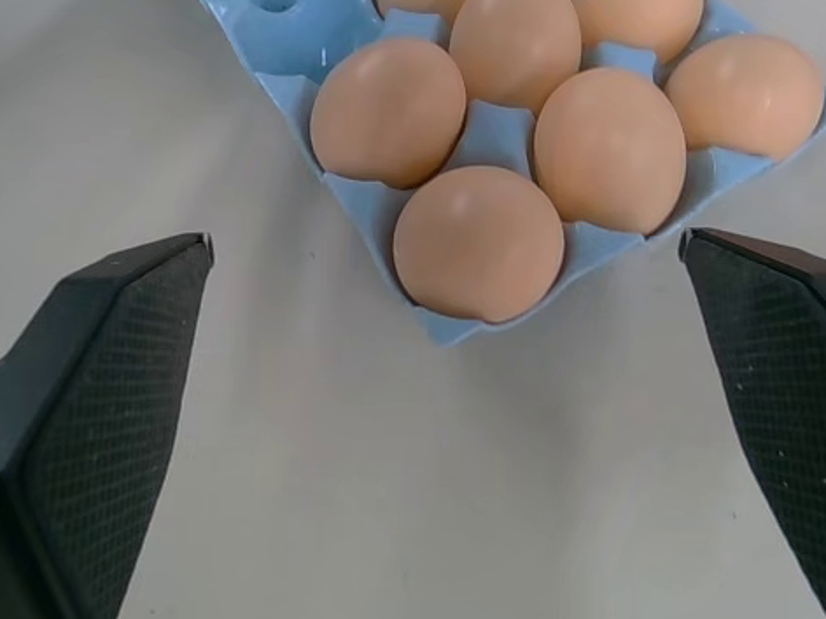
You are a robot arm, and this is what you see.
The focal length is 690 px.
[request] What distance is the smooth tan egg at pixel (478, 235) from the camera at? Round it.
[reply] Around 4 inches.
[request] Is the smooth tan egg at pixel (478, 235)'s width bigger than 0.46 inches? Write 1 for yes and 0 for no.
[reply] 1
